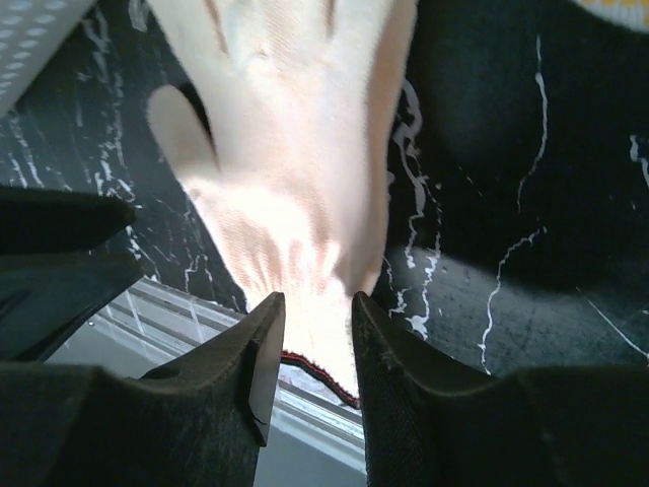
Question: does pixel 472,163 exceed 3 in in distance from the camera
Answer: yes

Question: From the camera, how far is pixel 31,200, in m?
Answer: 0.152 m

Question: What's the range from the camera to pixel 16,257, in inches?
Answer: 5.1 in

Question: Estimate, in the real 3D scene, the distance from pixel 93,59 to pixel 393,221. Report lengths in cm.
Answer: 20.4 cm

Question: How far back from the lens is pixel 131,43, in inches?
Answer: 8.2 in

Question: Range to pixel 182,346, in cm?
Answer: 33.0 cm

